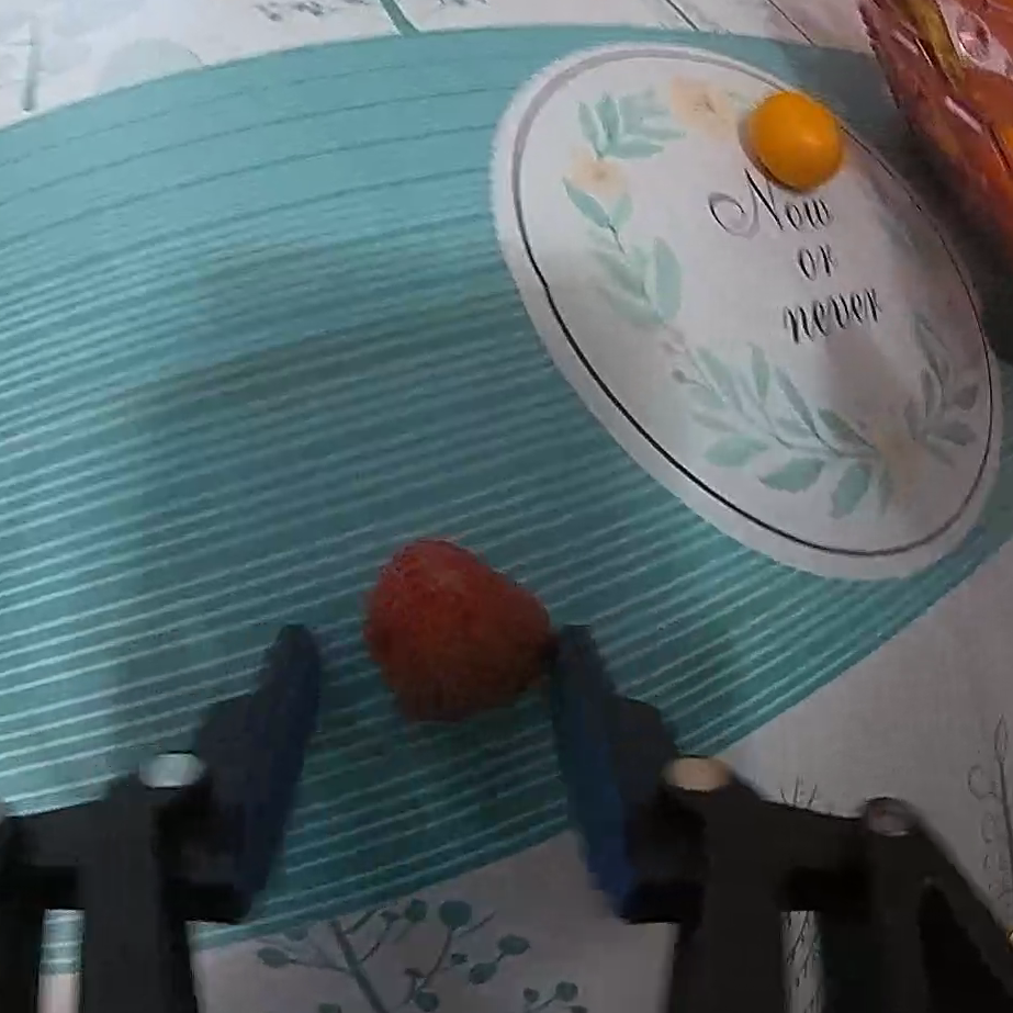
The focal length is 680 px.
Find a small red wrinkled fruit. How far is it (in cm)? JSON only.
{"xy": [454, 634], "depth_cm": 10.6}
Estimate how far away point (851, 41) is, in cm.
24.9
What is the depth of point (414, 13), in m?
0.20
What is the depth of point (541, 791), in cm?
12.5
